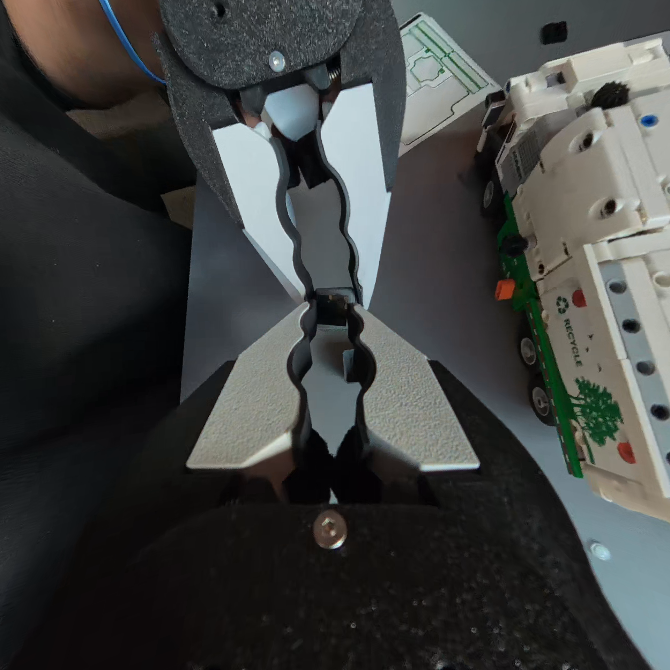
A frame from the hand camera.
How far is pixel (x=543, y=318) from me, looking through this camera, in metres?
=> Its depth is about 0.157 m.
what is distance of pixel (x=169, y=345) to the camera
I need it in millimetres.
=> About 236 mm.
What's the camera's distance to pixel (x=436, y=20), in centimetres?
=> Looks like 25.9 cm.
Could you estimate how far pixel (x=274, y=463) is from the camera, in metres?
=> 0.068 m, roughly.
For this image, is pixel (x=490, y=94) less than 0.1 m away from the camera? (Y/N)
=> N
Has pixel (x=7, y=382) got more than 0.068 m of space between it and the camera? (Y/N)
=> Y
